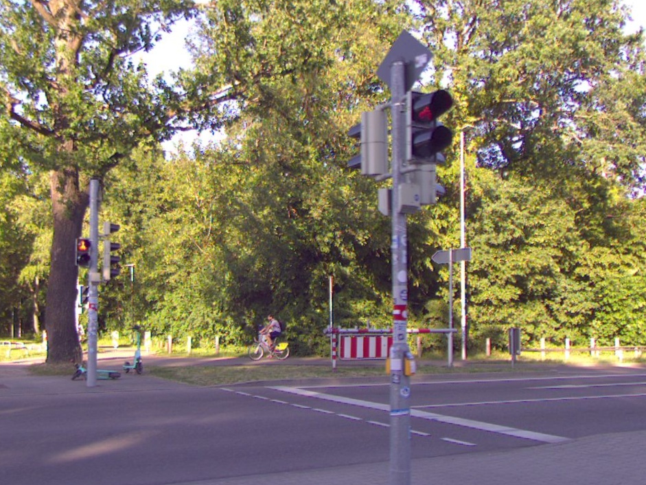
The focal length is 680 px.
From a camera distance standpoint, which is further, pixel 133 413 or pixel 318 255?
pixel 318 255

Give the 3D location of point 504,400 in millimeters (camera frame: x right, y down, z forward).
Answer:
(3147, 2709, 12440)

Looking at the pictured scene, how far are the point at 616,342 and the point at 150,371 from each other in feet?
76.5

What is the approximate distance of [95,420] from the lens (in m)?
8.60

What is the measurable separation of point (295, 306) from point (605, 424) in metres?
21.8

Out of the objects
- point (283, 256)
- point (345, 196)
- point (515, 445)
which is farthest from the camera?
point (283, 256)

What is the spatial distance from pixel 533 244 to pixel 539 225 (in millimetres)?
1134

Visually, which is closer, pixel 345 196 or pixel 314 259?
pixel 345 196

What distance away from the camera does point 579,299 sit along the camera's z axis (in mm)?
38974

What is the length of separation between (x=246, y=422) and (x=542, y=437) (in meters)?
3.72

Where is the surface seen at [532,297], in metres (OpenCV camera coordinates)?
(10.85, 2.88, 37.85)

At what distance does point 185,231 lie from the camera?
38869 mm

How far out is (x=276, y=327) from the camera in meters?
27.5

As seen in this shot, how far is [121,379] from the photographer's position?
46.3ft

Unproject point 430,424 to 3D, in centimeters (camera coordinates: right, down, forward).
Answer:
(142, 237, 935)

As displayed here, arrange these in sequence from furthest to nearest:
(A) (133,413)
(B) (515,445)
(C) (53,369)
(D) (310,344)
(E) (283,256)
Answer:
(E) (283,256) > (D) (310,344) > (C) (53,369) > (A) (133,413) > (B) (515,445)

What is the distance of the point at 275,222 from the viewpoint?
94.4ft

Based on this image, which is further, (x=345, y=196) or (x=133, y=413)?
(x=345, y=196)

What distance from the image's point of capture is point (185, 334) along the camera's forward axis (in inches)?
1486

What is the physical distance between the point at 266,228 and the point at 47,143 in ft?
35.8

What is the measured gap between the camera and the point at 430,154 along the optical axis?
223 inches

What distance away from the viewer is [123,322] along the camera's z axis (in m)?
48.6

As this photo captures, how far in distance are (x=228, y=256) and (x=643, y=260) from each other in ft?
72.7
